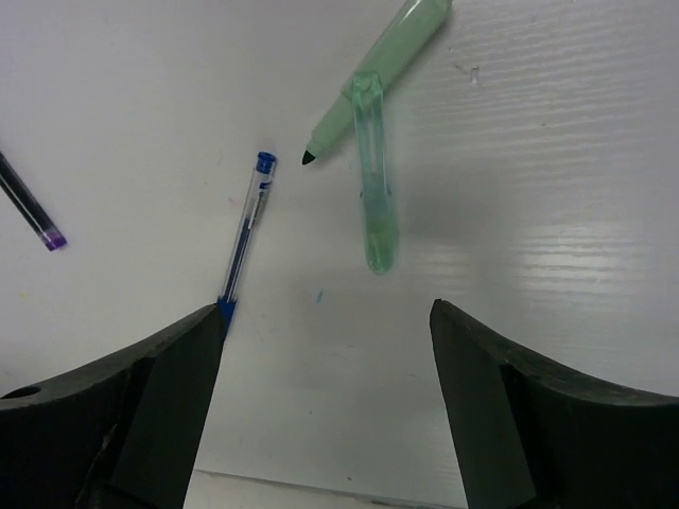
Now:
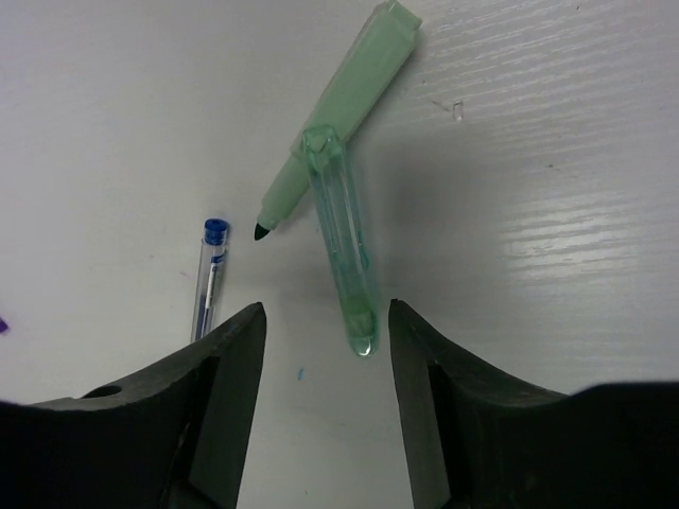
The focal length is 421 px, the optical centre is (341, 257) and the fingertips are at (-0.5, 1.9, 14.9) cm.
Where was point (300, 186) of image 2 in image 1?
[345, 121]
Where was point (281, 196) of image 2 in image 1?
[328, 129]
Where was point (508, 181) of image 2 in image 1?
[509, 135]
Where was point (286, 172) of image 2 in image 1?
[336, 108]
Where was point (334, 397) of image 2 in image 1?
[347, 318]
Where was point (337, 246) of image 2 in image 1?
[369, 174]
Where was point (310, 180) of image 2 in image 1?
[354, 116]
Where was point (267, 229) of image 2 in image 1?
[314, 156]
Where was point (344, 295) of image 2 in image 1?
[368, 221]
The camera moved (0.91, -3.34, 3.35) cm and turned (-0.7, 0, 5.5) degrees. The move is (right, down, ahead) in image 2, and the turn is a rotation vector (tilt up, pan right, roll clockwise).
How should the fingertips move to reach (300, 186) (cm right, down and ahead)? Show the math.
Match in image 1: (345, 121)
Lens distortion: small
With the camera's turn undone = (345, 121) rotated by (0.7, 0, -5.5) degrees = (332, 116)
Disparity in y = 116 − 186 = -70 px
Pixels from centre = 116 − 257 = -141 px
Depth = (focal length × move down − pixels from centre × move ahead) ÷ disparity = (421 × (-3.34) − (-141) × 3.35) ÷ (-70) = (-1406.14 − (-472.35)) ÷ (-70) = -933.79 ÷ (-70) = 13.3 cm
Right of the camera = (x − centre x) × depth ÷ focal length = (300 − 341) × 13.3 ÷ 421 = -1.3 cm
Down from the camera = (y − centre y) × depth ÷ focal length = (186 − 257) × 13.3 ÷ 421 = -2.2 cm
Offset = (right, down, depth) − fingertips = (-1.3, -2.2, 13.3) − (-0.5, 1.9, 14.9) = (-0.8, -4.1, -1.6) cm
Would the fingertips close on that exact spot? no
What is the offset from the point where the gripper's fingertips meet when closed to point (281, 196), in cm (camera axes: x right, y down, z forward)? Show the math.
Match in image 1: (328, 129)
Lens distortion: small
With the camera's turn undone = (328, 129) rotated by (0.7, 0, -5.5) degrees = (315, 125)
Disparity in y = 125 − 196 = -71 px
Pixels from centre = 125 − 257 = -132 px
Depth = (focal length × move down − pixels from centre × move ahead) ÷ disparity = (421 × (-3.34) − (-132) × 3.35) ÷ (-71) = (-1406.14 − (-442.2)) ÷ (-71) = -963.94 ÷ (-71) = 13.6 cm
Right of the camera = (x − centre x) × depth ÷ focal length = (281 − 341) × 13.6 ÷ 421 = -1.9 cm
Down from the camera = (y − centre y) × depth ÷ focal length = (196 − 257) × 13.6 ÷ 421 = -2.0 cm
Offset = (right, down, depth) − fingertips = (-1.9, -2.0, 13.6) − (-0.5, 1.9, 14.9) = (-1.4, -3.9, -1.3) cm
Would the fingertips close on that exact spot? no
